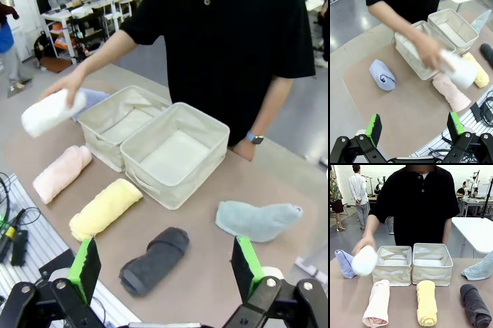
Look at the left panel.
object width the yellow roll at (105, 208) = 9 cm
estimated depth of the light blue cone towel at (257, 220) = 58 cm
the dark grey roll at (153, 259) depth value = 57 cm
